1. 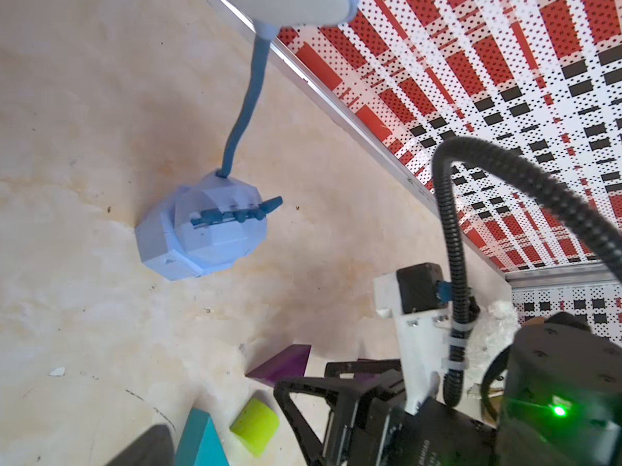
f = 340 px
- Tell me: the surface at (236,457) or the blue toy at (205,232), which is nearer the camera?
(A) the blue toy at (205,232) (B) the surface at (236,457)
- A
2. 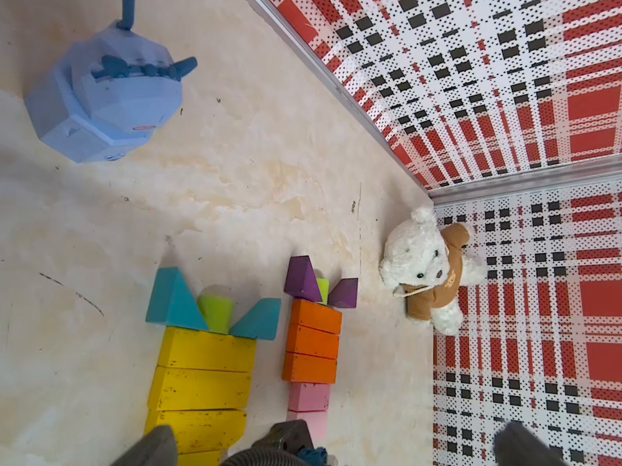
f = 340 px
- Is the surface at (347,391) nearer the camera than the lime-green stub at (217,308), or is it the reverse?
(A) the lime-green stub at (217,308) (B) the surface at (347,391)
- A
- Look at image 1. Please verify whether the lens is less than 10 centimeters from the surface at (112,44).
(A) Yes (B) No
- B
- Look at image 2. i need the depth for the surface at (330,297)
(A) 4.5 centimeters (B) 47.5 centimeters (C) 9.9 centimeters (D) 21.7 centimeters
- B
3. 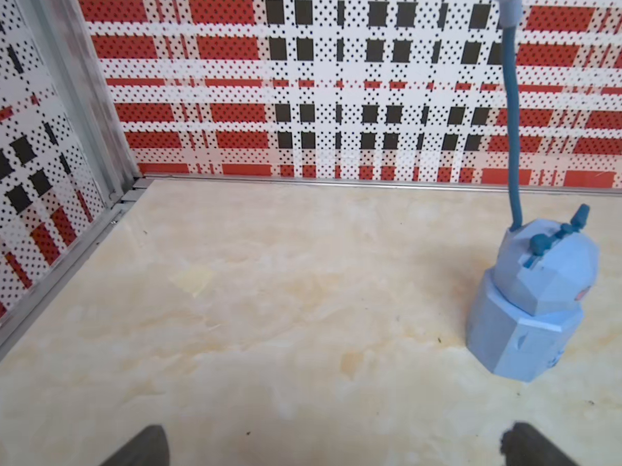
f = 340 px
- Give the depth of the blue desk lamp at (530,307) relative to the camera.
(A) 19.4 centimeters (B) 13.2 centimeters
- A
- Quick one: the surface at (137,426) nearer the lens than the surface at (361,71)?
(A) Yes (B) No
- A
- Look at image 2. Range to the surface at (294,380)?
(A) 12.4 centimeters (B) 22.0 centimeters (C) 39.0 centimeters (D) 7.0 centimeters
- C
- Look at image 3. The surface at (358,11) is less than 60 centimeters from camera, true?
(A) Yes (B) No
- A
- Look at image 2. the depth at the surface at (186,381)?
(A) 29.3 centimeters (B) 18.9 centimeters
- A
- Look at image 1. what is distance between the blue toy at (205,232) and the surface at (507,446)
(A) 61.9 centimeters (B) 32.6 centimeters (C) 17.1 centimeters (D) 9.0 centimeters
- C
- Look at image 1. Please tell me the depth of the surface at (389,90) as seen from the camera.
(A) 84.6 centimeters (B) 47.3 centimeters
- B
